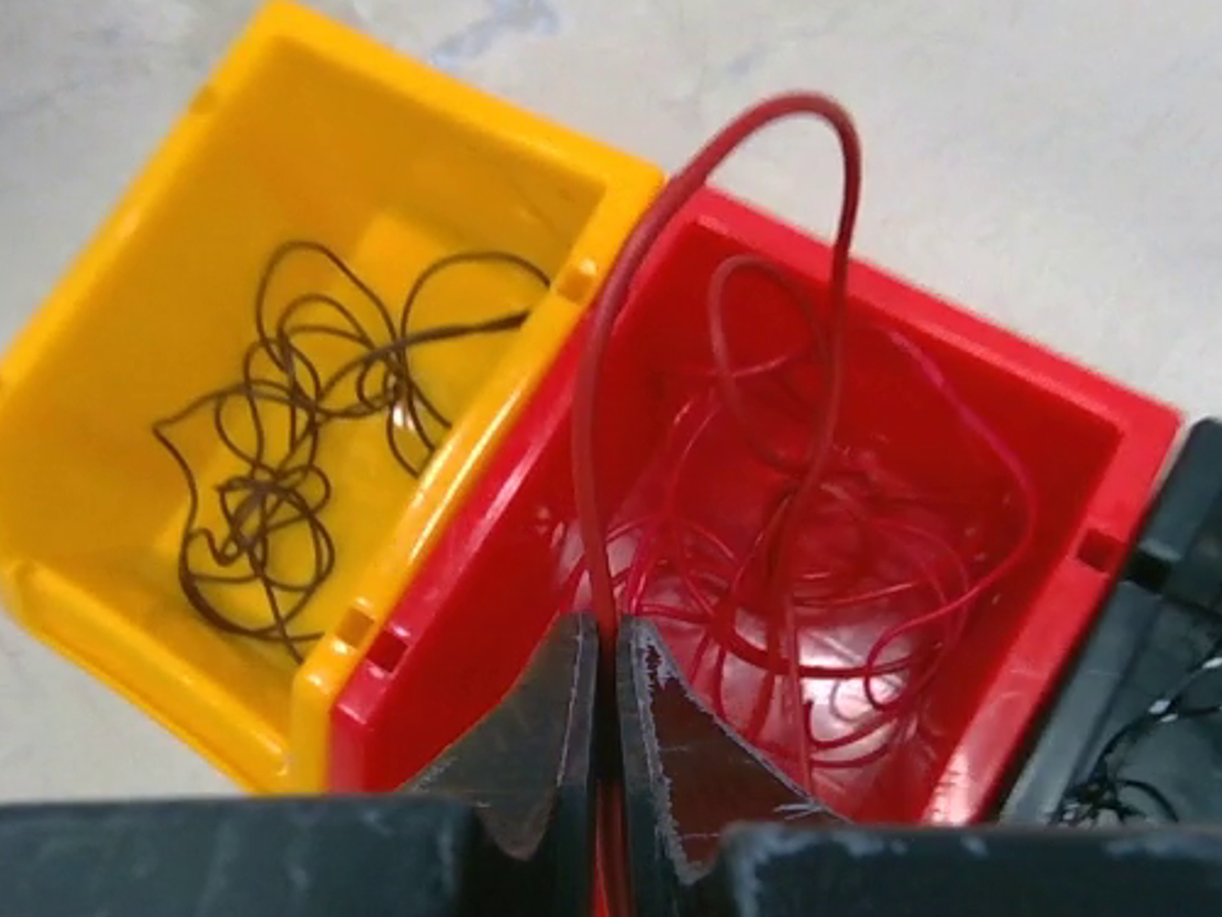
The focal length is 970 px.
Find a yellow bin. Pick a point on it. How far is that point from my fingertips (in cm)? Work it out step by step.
Where the fingertips would meet: at (609, 639), depth ≈ 14.9 cm
Yellow bin: at (323, 140), depth ≈ 27.0 cm
Ahead = object depth - fingertip depth = 27.0 - 14.9 = 12.1 cm
Right of the fingertips ≈ -8.2 cm
Down from the fingertips ≈ -12.6 cm
Distance = sqrt(ahead^2 + right^2 + down^2) = sqrt(12.1^2 + (-8.2)^2 + (-12.6)^2) = 19.3 cm
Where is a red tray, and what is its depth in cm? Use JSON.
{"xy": [1096, 441], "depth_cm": 19.3}
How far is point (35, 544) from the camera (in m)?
0.26
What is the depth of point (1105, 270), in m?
0.28
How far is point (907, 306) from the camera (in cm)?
20.1
